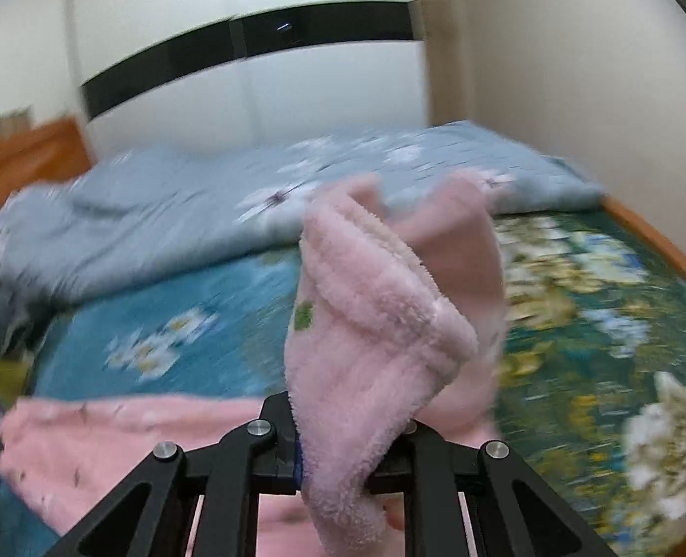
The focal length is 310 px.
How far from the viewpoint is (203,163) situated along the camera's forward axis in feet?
4.297

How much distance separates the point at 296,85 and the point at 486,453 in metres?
1.808

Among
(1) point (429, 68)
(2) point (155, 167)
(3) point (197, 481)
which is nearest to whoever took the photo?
(3) point (197, 481)

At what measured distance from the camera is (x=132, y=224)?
69.4 cm

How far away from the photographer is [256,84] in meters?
1.398

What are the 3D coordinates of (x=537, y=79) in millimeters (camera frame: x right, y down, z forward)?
(1574, -1598, 1662)

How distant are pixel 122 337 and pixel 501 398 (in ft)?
2.003

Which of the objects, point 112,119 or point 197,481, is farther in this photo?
point 112,119

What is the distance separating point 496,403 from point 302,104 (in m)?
1.710

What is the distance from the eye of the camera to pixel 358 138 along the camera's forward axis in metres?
1.200

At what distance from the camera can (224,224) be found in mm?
600

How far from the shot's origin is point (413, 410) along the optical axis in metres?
0.067

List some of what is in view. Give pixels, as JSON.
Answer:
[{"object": "pink garment", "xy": [377, 327]}]

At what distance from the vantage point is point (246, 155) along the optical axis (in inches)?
49.22

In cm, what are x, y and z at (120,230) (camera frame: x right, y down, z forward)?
(-62.1, -14.2, 68.0)

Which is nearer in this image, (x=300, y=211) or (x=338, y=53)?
(x=300, y=211)

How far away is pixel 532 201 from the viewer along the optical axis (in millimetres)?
580

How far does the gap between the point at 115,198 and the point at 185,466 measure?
1113 millimetres
